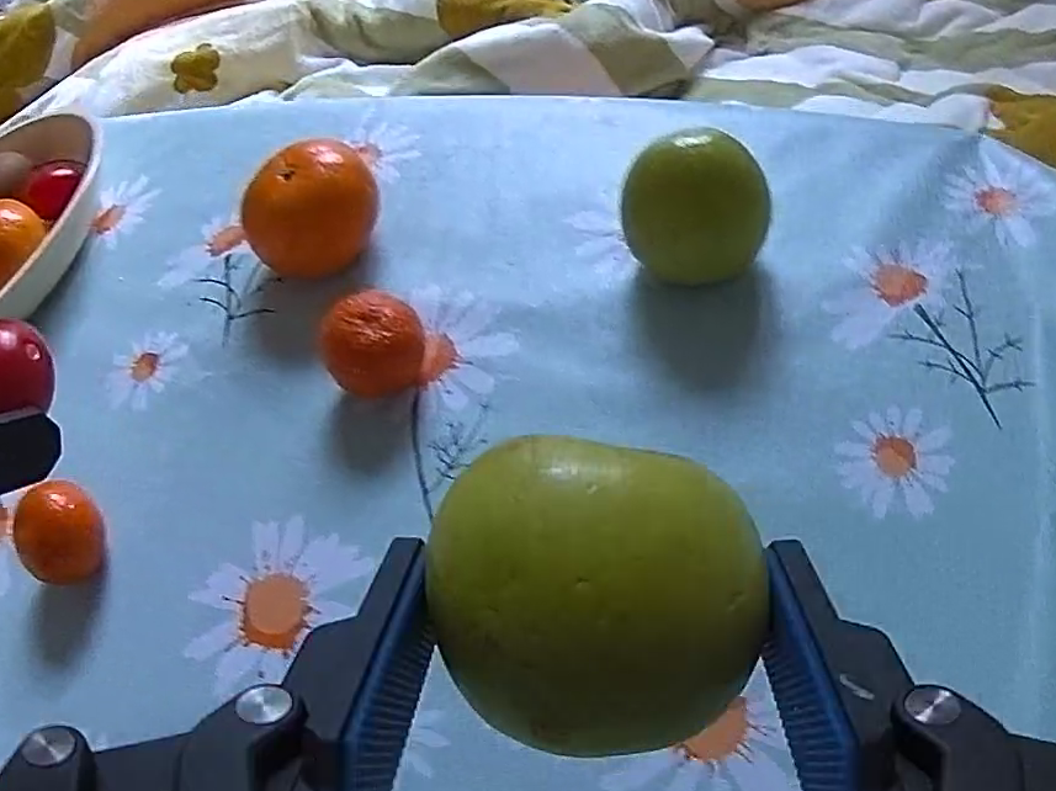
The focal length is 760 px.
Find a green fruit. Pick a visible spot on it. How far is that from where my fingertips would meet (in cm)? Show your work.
Where the fingertips would meet: at (597, 579), depth ≈ 12.9 cm
Green fruit: at (592, 582), depth ≈ 9.1 cm
Forward = object depth - fingertip depth = 9.1 - 12.9 = -3.8 cm
Right of the fingertips ≈ -0.1 cm
Down from the fingertips ≈ -1.1 cm
Total distance = √(forward² + right² + down²) = √((-3.8)² + (-0.1)² + (-1.1)²) = 4.0 cm
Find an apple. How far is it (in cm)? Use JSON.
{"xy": [4, 365], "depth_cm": 14.1}
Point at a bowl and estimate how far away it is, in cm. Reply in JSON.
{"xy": [65, 137], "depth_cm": 36.3}
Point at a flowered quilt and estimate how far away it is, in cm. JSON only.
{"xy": [811, 9], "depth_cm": 73.2}
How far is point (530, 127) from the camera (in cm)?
34.2
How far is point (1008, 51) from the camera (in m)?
0.628
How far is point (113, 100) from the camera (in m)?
0.714
